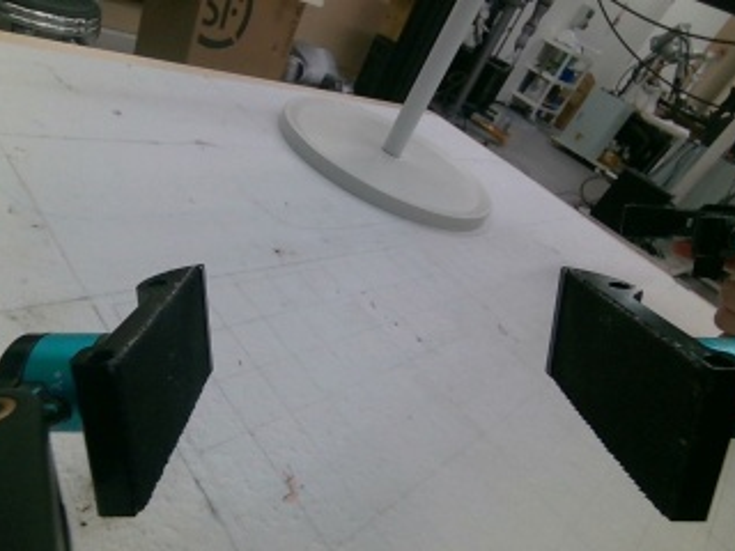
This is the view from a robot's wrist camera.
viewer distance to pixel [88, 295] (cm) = 19.0
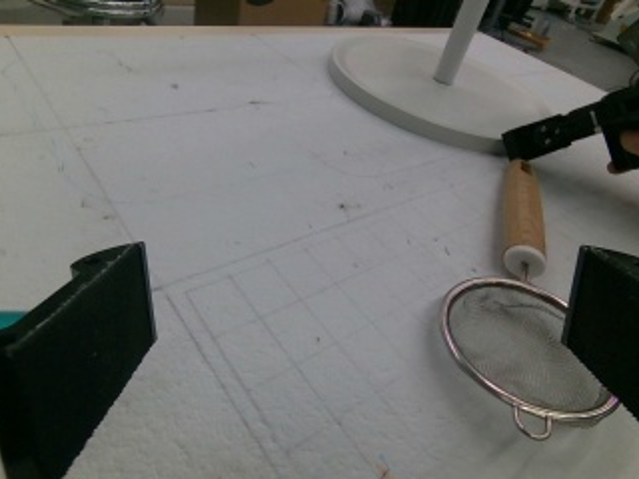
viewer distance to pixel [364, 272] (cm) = 20.3
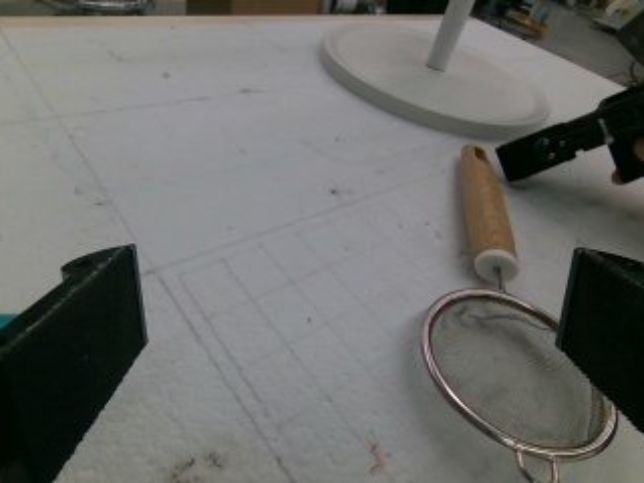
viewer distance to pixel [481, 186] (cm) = 24.5
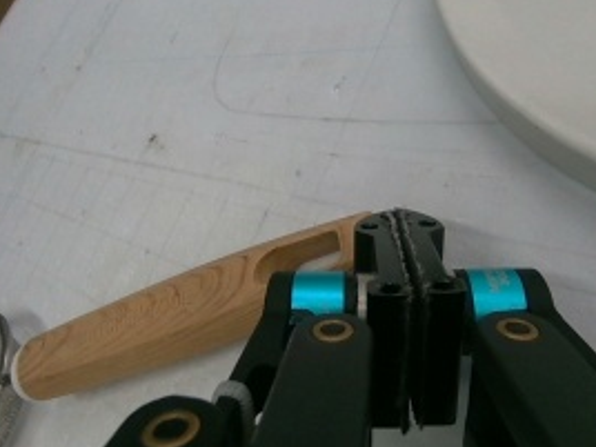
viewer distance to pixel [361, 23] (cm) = 15.5
